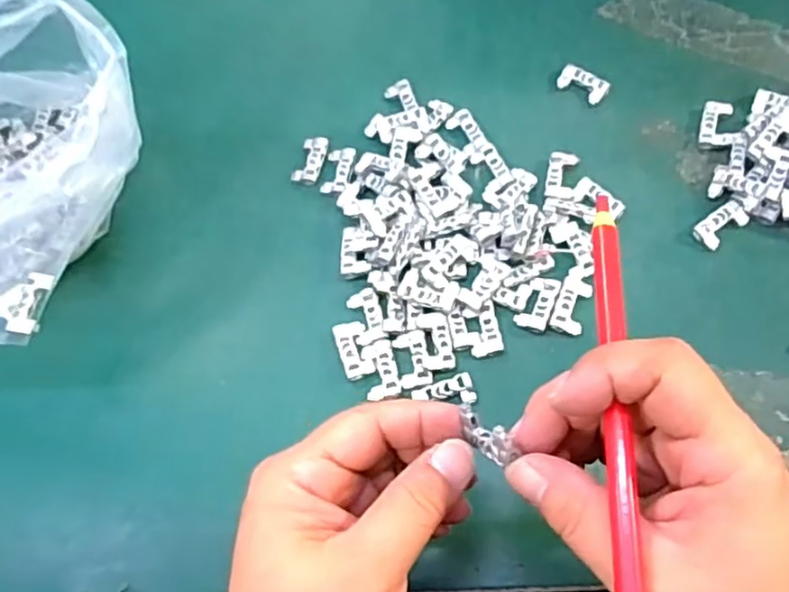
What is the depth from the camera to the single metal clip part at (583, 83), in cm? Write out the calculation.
Edges: (559, 73), (606, 96)
True size across the line of sight ~ 3.2 cm
Apparent size = sqrt((606 - 559)**2 + (96 - 73)**2) = 52 px
Focal length ~ 680 px
Distance = focal length * true size / apparent size = 680 * 3.2 / 52 = 41.8 cm
